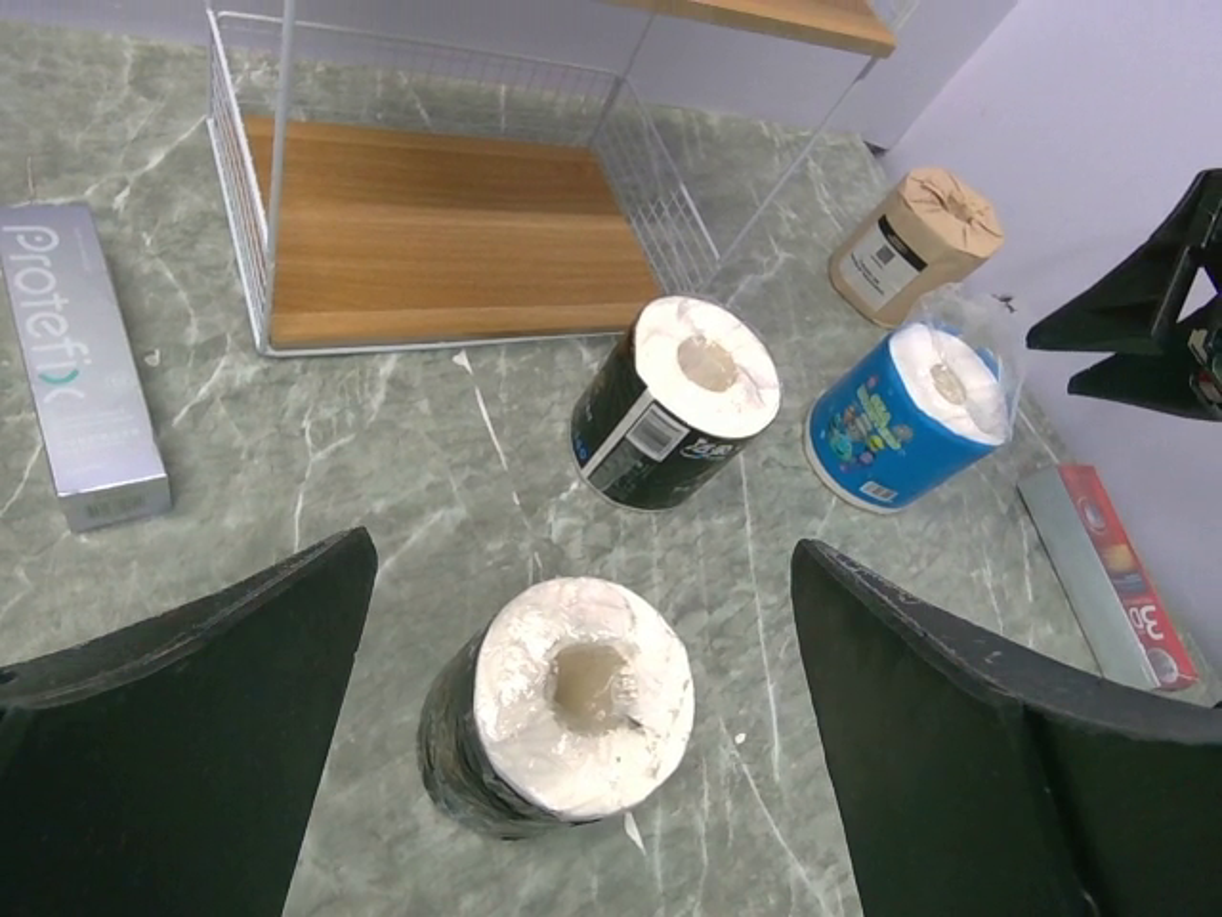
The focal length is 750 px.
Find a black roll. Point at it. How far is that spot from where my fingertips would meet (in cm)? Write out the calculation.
Where the fingertips would meet: pixel (578, 552), depth ≈ 14.9 cm
Black roll: pixel (556, 709), depth ≈ 29.8 cm
Ahead = object depth − fingertip depth = 29.8 − 14.9 = 14.9 cm
Right of the fingertips ≈ -1.5 cm
Down from the fingertips ≈ 8.1 cm
Total distance = √(ahead² + right² + down²) = √(14.9² + (-1.5)² + 8.1²) = 17.0 cm
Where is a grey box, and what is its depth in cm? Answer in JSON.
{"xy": [86, 362], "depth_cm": 35.3}
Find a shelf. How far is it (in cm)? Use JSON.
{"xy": [440, 230], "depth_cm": 52.4}
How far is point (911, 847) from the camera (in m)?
0.089
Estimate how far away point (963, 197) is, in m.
0.662
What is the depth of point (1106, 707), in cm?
6.8
